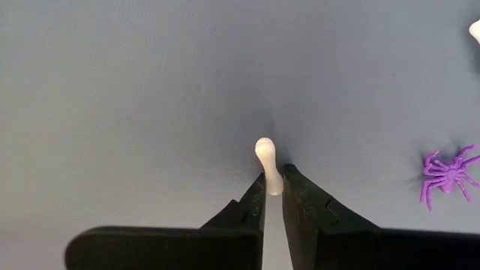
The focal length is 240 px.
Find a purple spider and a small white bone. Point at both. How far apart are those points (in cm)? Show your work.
Purple spider: pixel (447, 175), depth ~ 10.3 cm
Small white bone: pixel (264, 145), depth ~ 9.4 cm
Difference in the image plane ~ 8.0 cm
Depth difference = 10.3 - 9.4 = 0.9 cm
Straight-line distance = sqrt(difference in the image plane**2 + depth difference**2) = sqrt(8.0**2 + 0.9**2) = 8.1 cm
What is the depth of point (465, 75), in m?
0.086
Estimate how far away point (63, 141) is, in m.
0.093
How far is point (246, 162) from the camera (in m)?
0.099
